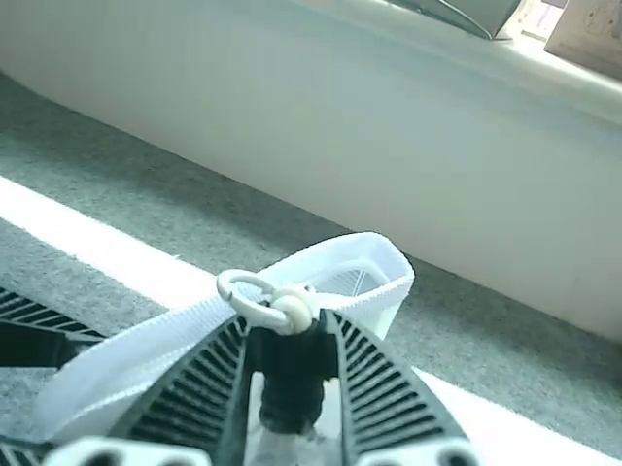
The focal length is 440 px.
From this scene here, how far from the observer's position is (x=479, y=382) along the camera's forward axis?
0.42 metres

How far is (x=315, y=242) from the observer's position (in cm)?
52.9

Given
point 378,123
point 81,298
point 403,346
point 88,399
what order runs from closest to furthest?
point 88,399 < point 81,298 < point 403,346 < point 378,123

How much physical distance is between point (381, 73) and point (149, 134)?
13.43 inches

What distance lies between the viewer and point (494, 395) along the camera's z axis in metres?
0.41

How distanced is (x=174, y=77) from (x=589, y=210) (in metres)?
0.51

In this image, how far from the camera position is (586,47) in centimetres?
43.8

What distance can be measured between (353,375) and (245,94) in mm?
496

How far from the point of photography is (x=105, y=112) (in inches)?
24.60

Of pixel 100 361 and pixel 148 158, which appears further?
pixel 148 158

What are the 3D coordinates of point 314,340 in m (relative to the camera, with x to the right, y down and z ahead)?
(-0.002, 0.027, 0.111)

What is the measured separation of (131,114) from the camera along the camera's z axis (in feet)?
2.00

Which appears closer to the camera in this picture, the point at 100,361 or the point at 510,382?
the point at 100,361

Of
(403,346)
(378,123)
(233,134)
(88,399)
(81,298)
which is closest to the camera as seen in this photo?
(88,399)

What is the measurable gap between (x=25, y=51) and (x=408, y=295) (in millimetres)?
630

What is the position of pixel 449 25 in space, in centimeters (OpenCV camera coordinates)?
(11.7, -19.1, 40.4)

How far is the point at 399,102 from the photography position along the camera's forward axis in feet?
1.56

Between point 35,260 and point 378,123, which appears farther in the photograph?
point 378,123

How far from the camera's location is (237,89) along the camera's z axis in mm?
537

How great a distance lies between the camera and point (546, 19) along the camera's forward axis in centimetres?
44.4

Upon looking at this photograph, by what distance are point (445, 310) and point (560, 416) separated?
0.15 meters

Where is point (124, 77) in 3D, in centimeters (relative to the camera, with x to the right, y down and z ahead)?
(-26.1, -20.9, 58.5)

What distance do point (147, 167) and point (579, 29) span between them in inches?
20.15
